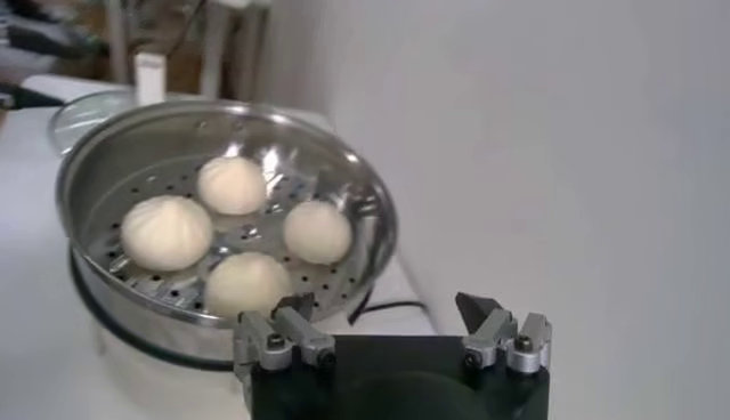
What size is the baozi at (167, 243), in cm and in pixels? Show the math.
Actual size: about 6.8 cm
Opposite edges: (164, 195), (169, 270)
Size in the image = sqrt((169 - 164)^2 + (270 - 195)^2) = 75 px
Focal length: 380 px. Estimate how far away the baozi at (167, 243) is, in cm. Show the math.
Depth = focal length * actual size / size in the image = 380 * 6.8 / 75 = 34.5 cm
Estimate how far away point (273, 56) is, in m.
1.45
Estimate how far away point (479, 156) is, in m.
0.53
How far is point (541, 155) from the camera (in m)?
0.44
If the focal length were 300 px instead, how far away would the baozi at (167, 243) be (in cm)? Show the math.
Depth = focal length * actual size / size in the image = 300 * 6.8 / 75 = 27.2 cm
